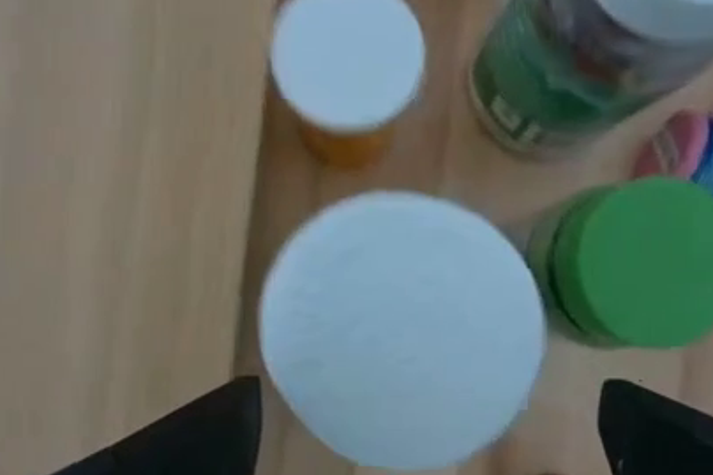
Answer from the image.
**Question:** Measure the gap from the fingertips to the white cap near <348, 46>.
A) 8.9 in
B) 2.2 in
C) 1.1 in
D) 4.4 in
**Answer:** D

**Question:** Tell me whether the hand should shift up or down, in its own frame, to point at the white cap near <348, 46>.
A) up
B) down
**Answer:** A

